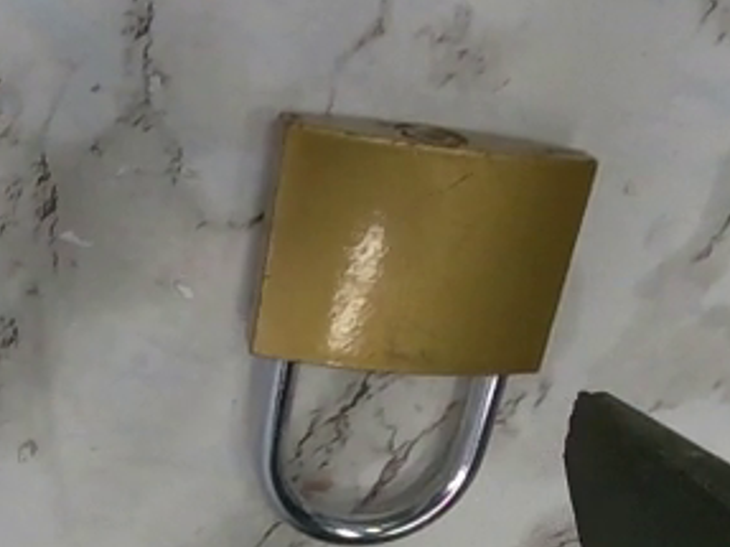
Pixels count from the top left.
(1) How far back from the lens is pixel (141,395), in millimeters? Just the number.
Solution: 219
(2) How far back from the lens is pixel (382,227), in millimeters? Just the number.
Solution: 197
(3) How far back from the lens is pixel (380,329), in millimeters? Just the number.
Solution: 205
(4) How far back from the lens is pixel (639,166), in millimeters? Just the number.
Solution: 228
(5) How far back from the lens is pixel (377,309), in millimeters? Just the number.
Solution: 203
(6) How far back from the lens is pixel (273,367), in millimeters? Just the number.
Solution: 224
